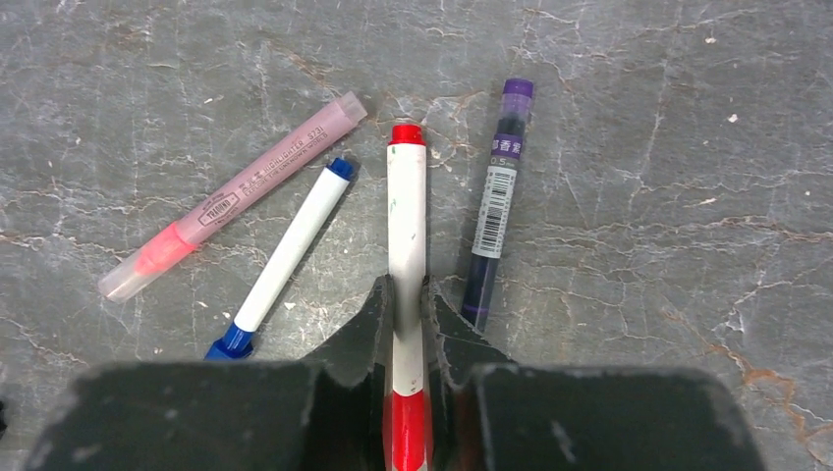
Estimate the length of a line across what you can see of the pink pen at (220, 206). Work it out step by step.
Real size ≈ 11.8 cm
Edge pixels: (104, 295), (359, 102)
Apparent size = √((359 - 104)² + (295 - 102)²) = 320 px
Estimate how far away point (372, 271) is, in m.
0.156
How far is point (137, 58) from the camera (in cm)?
15.9
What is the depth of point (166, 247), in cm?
15.3
